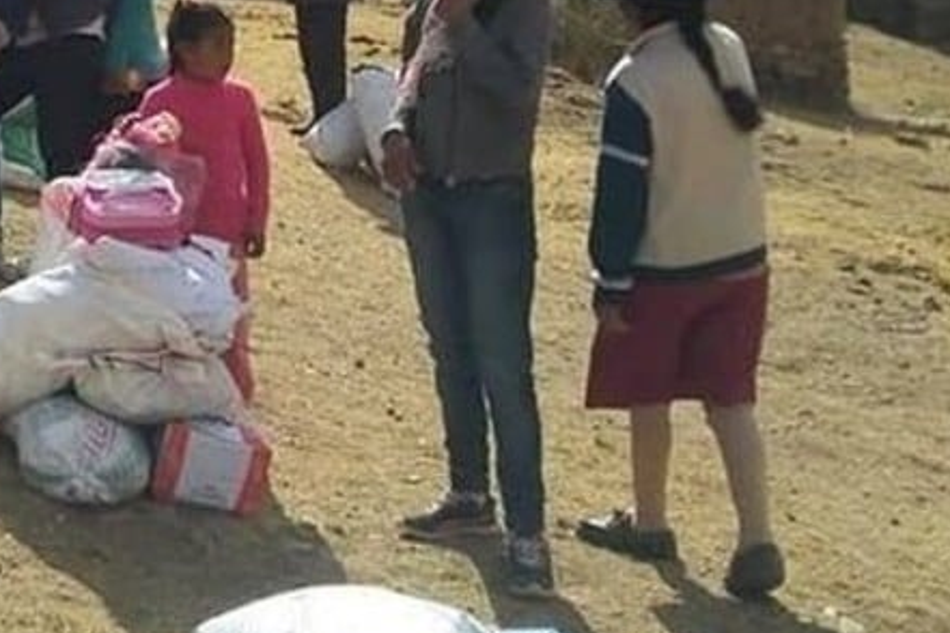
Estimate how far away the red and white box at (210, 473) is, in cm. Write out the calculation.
Opposite edges: (151, 469), (270, 468)
Actual size: about 30.3 cm
Size in the image = sqrt((270 - 151)^2 + (469 - 468)^2) = 119 px
Focal length: about 2440 px
Depth = focal length * actual size / size in the image = 2440 * 30.3 / 119 = 621.3 cm
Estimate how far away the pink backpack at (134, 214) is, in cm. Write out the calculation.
Opposite edges: (68, 208), (188, 221)
Actual size: about 31.3 cm
Size in the image = sqrt((188 - 68)^2 + (221 - 208)^2) = 121 px
Depth = focal length * actual size / size in the image = 2440 * 31.3 / 121 = 631.2 cm
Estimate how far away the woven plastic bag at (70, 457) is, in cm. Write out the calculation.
Opposite edges: (8, 421), (145, 491)
Actual size: about 38.9 cm
Size in the image = sqrt((145 - 8)^2 + (491 - 421)^2) = 154 px
Depth = focal length * actual size / size in the image = 2440 * 38.9 / 154 = 616.3 cm
